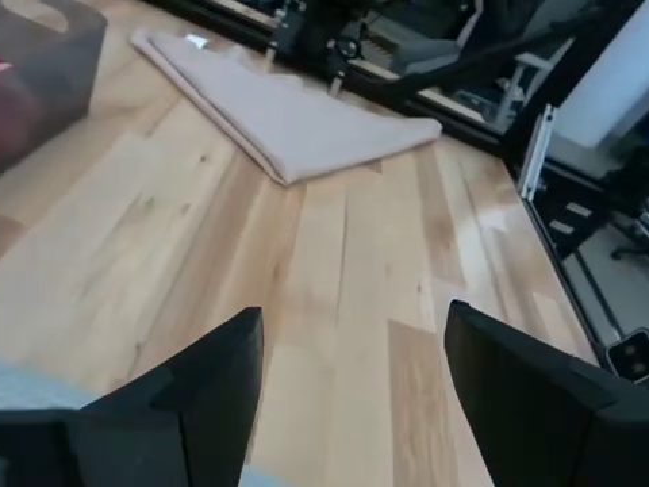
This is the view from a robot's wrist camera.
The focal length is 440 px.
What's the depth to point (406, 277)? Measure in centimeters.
40.4 centimeters

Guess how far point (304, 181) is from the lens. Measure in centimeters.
44.9 centimeters

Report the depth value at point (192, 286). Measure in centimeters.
29.9 centimeters

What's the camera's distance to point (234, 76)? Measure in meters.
0.535 meters

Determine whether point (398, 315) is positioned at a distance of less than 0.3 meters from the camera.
No

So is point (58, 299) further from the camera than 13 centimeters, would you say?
Yes

